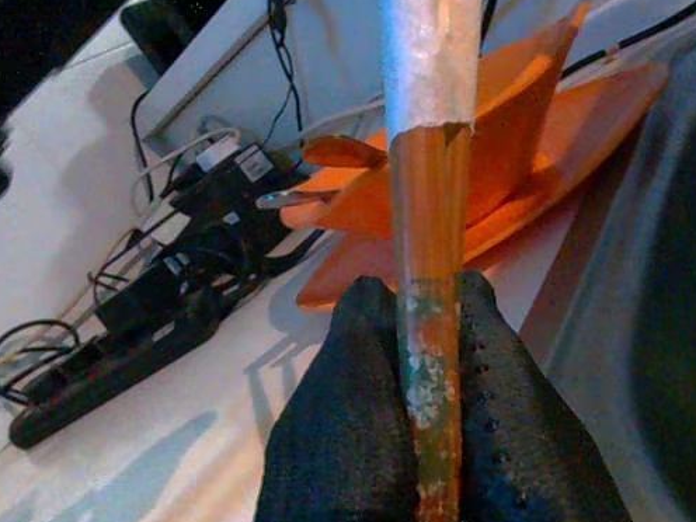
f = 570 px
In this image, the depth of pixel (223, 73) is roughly 0.67 m.
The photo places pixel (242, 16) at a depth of 0.59 m.
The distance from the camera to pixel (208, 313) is 0.50 m.
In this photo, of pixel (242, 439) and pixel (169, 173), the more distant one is pixel (169, 173).
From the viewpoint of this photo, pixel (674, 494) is 0.12 m away.
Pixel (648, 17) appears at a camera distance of 0.40 m.
